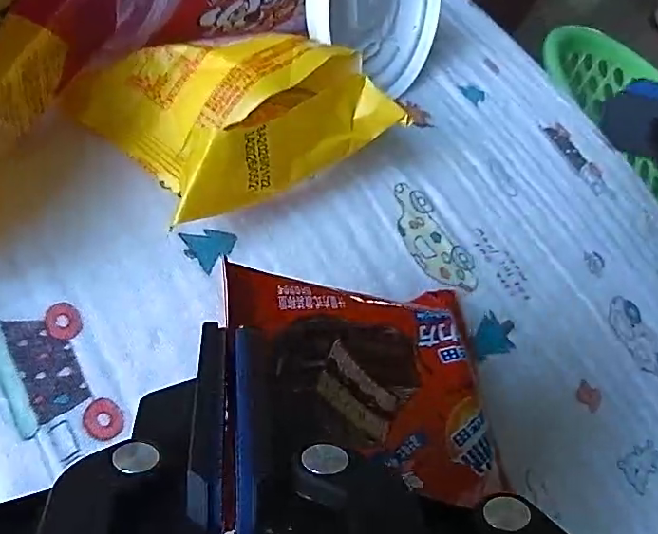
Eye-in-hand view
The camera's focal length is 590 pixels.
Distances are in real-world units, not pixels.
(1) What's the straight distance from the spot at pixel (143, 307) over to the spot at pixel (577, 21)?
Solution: roughly 306.5cm
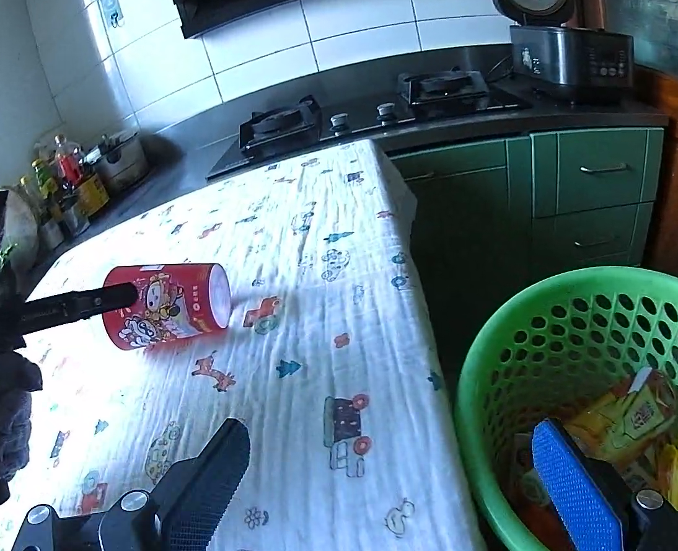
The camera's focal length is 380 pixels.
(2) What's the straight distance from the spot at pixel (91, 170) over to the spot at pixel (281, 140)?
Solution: roughly 62.3cm
